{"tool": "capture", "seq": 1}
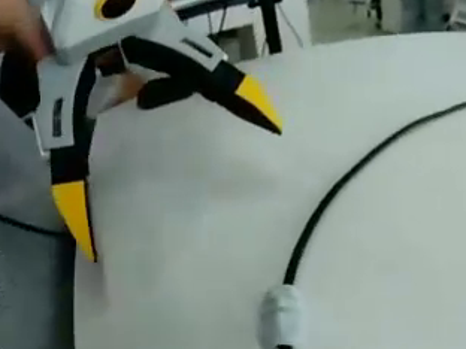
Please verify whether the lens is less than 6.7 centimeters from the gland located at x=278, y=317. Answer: no
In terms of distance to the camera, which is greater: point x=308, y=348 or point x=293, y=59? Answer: point x=293, y=59
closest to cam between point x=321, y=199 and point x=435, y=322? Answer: point x=435, y=322
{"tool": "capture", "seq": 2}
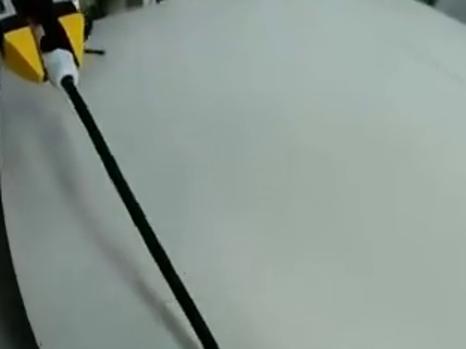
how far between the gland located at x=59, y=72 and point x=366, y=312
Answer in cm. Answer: 23.9
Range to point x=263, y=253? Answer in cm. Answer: 18.3
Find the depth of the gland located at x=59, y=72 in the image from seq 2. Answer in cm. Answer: 17.7
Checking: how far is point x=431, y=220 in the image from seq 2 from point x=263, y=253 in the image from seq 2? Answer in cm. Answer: 12.8
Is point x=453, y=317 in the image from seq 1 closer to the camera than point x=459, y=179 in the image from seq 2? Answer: yes
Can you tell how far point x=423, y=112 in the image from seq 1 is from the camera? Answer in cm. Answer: 30.6
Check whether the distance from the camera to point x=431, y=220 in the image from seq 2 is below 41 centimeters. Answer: yes
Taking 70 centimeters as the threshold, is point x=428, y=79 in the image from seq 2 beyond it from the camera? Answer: no
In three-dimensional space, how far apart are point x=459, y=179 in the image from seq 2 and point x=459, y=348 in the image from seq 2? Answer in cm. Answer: 15.6
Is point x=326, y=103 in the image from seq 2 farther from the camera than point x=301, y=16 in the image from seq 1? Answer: no
